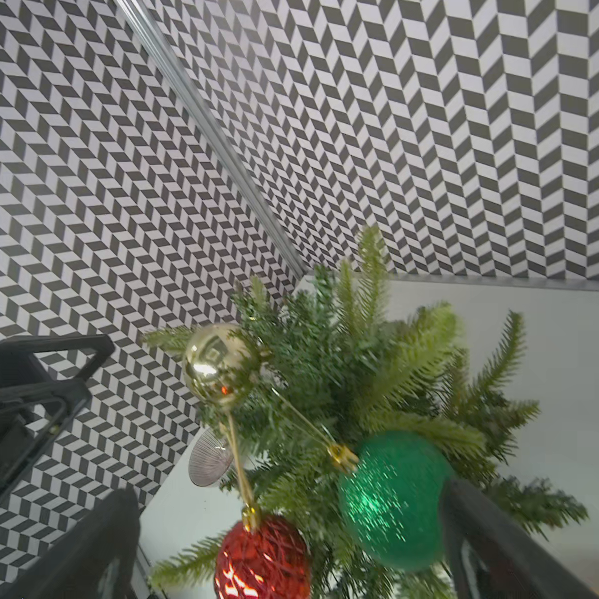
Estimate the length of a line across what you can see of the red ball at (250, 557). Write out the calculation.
True span ≈ 5.3 cm
Edge pixels: (217, 557), (307, 557)
Apparent span = 307 - 217 = 90 px
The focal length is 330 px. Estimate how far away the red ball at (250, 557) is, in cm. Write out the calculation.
Distance = focal length · true span / apparent span = 330 · 5.3 / 90 = 19.4 cm
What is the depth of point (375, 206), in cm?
62.2
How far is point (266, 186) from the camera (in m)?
0.783
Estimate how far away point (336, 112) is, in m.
0.538
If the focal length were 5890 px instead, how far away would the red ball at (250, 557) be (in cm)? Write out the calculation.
Distance = focal length · true span / apparent span = 5890 · 5.3 / 90 = 346.9 cm
